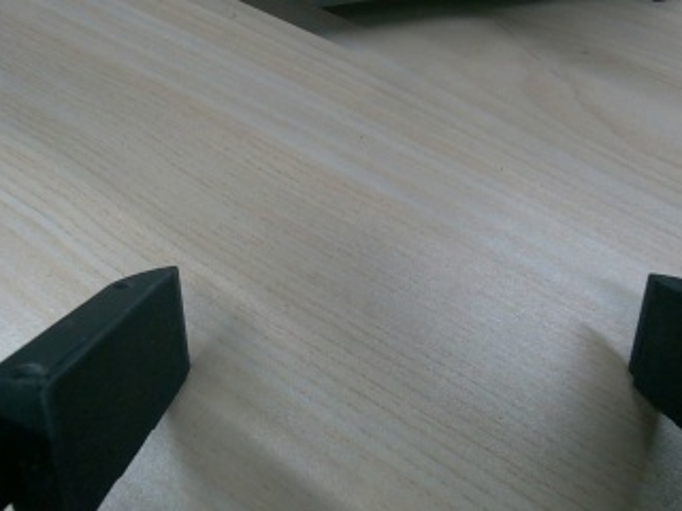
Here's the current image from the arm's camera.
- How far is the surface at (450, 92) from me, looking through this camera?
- It's 10.9 cm away.
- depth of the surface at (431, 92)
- It's about 10.9 cm away.
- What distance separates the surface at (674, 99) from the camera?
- Roughly 10.6 cm from the viewpoint.
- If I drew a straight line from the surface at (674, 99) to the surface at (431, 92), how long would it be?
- Around 5.8 cm, point to point.
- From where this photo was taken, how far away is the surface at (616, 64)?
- Its depth is about 11.1 cm.
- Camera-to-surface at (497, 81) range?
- 11.0 cm, roughly.
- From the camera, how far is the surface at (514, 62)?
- 11.3 cm, roughly.
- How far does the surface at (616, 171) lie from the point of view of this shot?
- 9.7 cm or so.
